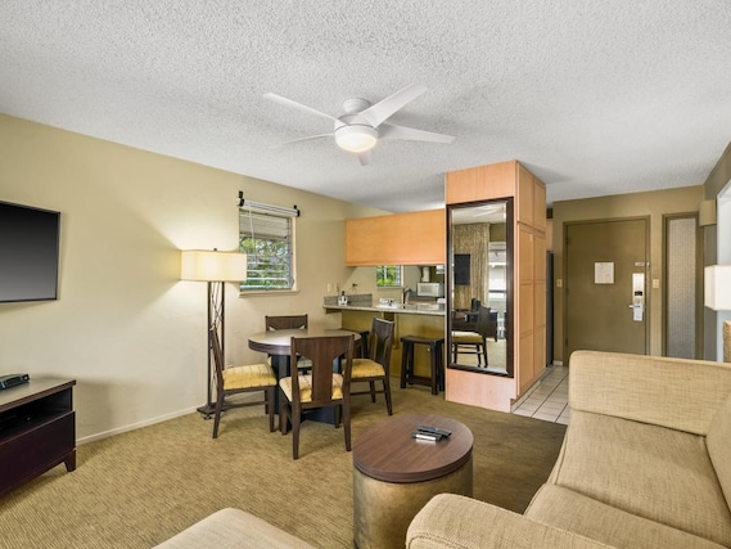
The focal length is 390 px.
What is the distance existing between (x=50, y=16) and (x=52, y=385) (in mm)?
2158

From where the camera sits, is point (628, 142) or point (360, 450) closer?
point (360, 450)

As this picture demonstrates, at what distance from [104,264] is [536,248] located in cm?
420

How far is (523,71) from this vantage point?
84.6 inches

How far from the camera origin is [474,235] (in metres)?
3.97

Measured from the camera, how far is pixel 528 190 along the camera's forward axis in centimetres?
404

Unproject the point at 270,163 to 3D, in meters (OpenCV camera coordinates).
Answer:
(-0.94, -1.10, 3.90)

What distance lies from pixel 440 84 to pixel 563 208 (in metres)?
4.24

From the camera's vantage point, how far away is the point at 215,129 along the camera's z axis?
3011 millimetres

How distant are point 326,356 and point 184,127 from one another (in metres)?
2.05

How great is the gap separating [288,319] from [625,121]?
11.7 ft

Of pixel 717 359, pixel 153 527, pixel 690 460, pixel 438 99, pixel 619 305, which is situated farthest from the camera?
pixel 619 305

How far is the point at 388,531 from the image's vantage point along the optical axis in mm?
1654

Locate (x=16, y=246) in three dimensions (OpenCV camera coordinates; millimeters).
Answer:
(-2345, -190, 2663)

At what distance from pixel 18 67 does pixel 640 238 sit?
6.40m

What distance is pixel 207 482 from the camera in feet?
8.14

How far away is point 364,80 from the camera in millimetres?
2253

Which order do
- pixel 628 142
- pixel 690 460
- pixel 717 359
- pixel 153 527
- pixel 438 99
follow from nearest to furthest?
pixel 690 460, pixel 153 527, pixel 438 99, pixel 628 142, pixel 717 359

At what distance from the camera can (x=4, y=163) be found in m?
2.75

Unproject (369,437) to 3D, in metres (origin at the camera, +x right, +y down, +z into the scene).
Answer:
(0.02, 0.86, 2.05)

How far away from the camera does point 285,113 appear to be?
271 cm

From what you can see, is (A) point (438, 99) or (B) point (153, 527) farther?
(A) point (438, 99)

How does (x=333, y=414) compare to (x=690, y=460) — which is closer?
(x=690, y=460)
